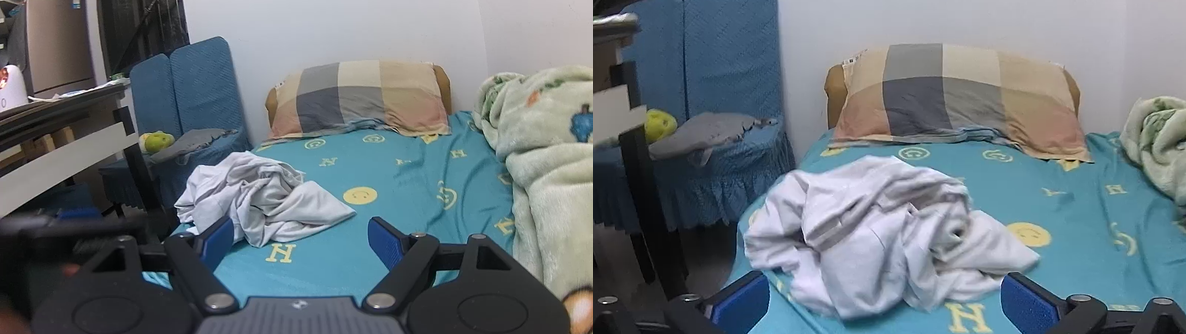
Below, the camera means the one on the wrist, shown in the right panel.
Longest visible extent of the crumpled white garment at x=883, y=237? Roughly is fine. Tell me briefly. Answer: Maybe 32 cm.
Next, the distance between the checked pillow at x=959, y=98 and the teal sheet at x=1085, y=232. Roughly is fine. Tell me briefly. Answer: roughly 58 cm
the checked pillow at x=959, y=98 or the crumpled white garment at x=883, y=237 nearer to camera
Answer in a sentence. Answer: I'd say the crumpled white garment.
